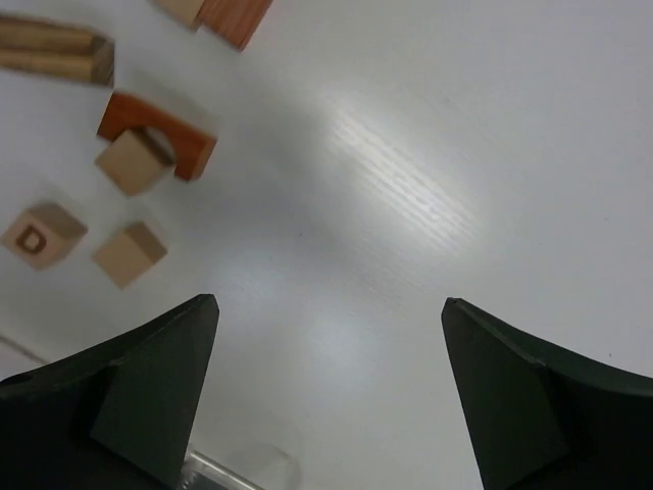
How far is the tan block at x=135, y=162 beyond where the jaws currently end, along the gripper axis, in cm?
~12.2 cm

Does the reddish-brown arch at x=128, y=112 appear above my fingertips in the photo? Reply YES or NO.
YES

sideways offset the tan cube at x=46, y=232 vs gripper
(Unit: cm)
18.7 cm left

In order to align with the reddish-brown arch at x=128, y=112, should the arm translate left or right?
Left

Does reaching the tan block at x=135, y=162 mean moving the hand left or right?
Left

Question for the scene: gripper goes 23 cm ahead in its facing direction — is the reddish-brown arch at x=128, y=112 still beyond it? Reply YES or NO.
NO

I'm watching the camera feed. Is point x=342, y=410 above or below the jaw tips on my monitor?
Below

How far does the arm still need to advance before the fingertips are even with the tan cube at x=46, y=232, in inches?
~4.0 in

